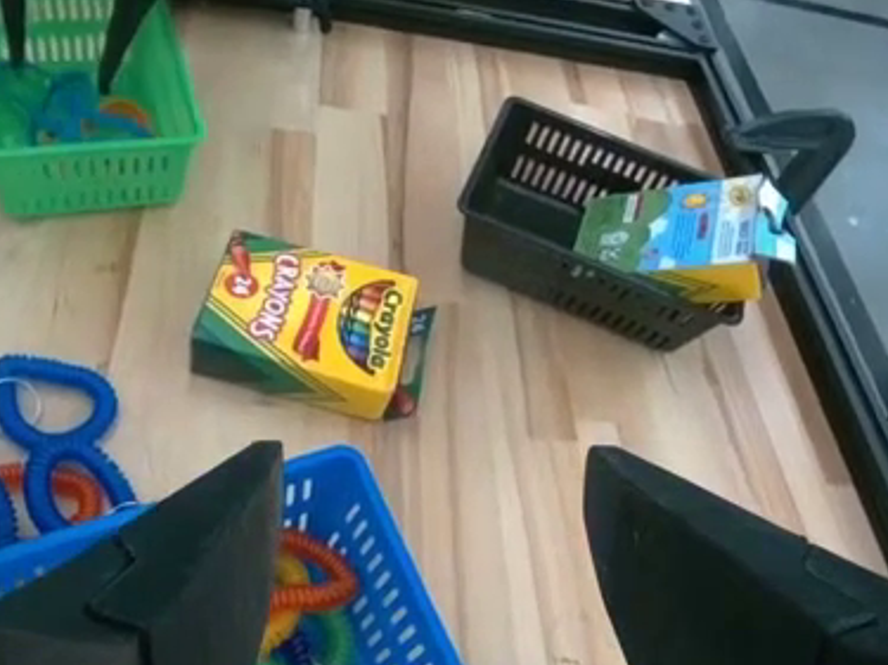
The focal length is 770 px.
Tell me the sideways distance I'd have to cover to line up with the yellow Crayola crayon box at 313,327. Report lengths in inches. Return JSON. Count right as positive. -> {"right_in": -1.6}
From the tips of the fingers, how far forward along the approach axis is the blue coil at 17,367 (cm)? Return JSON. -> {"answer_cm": 21.7}
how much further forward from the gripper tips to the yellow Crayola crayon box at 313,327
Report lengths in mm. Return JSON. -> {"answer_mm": 245}
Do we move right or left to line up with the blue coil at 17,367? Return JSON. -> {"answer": "left"}
